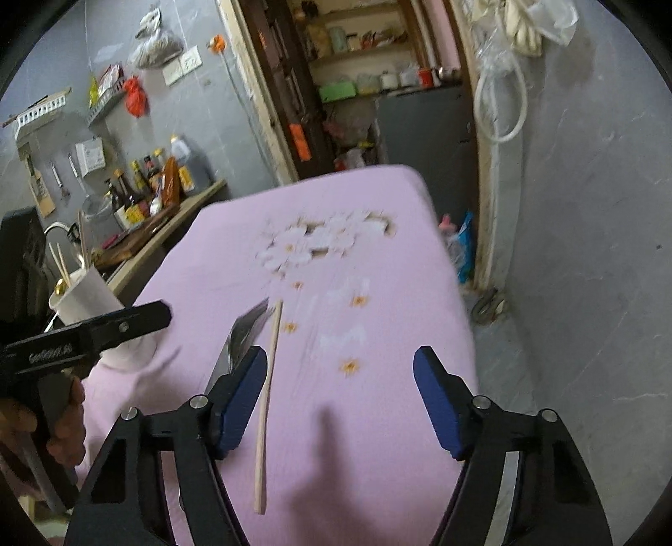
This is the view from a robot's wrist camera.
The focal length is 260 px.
### How far is pixel [410, 141] from me, looking through this camera, in inches?
39.3 inches

### Estimate the extra distance from the camera to pixel [479, 168] compared with pixel [326, 268]. Give it in inches.
19.1 inches

### What's the spatial distance between pixel [210, 276] and pixel [410, 141], in inches?
40.9 inches

### Does pixel [467, 157] appear deeper in the image than pixel [273, 429]?
Yes

### Let me know the depth of pixel [210, 276]. Give it in inches.
13.2 inches

